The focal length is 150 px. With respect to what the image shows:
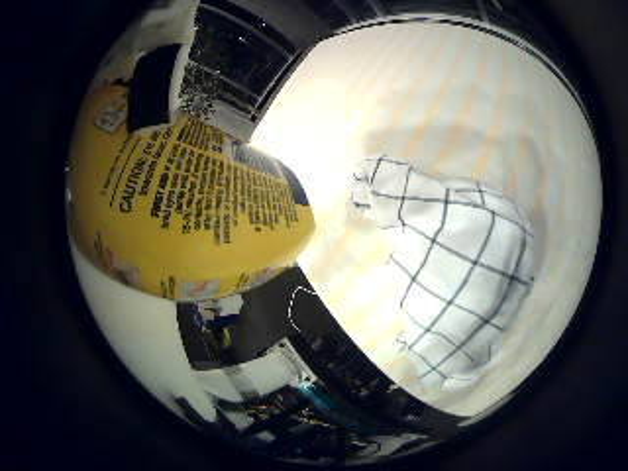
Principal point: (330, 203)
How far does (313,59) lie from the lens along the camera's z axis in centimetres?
74.4

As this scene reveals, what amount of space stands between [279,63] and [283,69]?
151 mm

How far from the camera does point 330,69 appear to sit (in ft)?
1.80

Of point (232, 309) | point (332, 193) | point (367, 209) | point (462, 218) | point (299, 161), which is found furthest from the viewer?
point (232, 309)

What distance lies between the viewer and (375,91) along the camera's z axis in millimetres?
357

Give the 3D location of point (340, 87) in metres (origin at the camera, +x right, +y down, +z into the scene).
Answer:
(0.021, -0.383, 0.460)

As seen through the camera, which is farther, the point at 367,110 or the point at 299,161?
the point at 299,161

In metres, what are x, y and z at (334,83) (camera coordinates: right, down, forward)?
(0.000, -0.430, 0.492)

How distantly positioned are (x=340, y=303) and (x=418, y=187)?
0.27m

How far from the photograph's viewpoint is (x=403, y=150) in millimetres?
275

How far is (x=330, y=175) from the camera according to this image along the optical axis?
1.226 ft

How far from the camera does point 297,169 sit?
0.47 meters

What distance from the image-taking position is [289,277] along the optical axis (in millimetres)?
1251

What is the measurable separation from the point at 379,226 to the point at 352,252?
9.5 cm

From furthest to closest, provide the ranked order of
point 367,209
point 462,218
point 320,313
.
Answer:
point 320,313 > point 367,209 > point 462,218

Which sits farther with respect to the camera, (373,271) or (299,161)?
(299,161)

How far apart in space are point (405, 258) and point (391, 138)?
0.24 meters

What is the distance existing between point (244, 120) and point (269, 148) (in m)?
2.31

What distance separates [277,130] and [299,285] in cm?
121.8

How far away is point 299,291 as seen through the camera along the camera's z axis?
1124 millimetres

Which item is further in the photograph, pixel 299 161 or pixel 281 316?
pixel 281 316

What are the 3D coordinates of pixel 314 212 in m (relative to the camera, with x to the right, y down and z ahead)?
(-0.050, 0.046, 0.371)

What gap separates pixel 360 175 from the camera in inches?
10.01
